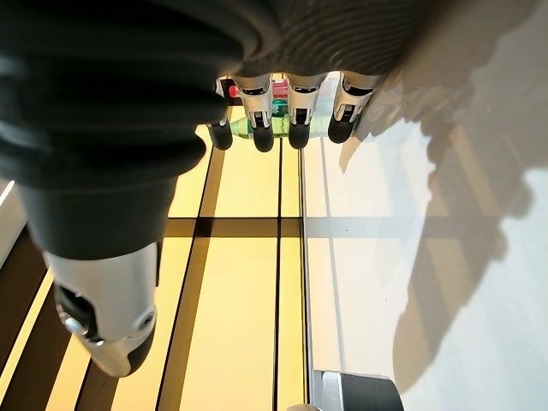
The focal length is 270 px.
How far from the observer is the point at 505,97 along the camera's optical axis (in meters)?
0.063

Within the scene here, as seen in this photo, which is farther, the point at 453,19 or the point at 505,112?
the point at 453,19

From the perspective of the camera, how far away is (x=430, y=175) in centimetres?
10.1

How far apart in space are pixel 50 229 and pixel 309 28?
3.30 inches

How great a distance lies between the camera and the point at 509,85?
6.2cm

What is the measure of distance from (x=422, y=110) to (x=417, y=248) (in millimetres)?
55

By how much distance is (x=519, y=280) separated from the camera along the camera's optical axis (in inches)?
2.52

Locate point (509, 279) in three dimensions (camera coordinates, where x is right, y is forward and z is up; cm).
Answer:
(6.2, 6.7, -1.5)

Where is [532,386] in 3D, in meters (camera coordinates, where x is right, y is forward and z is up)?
(0.064, 0.062, -0.040)

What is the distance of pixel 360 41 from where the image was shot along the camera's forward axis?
0.082 m

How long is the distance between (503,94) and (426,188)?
4.4 cm

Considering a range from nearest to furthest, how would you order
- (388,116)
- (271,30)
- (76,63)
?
(76,63)
(271,30)
(388,116)

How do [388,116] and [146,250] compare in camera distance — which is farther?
[388,116]

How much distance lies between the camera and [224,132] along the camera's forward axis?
6.48 inches

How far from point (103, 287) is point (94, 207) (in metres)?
0.023

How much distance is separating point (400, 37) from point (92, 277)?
0.114 metres

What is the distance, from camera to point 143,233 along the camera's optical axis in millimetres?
68

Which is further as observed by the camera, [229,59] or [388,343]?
[388,343]

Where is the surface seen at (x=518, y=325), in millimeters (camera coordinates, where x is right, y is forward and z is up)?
(63, 66, -26)

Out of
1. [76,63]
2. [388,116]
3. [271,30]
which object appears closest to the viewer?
[76,63]

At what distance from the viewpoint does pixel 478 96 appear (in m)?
0.072

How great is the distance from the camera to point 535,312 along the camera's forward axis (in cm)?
6.1
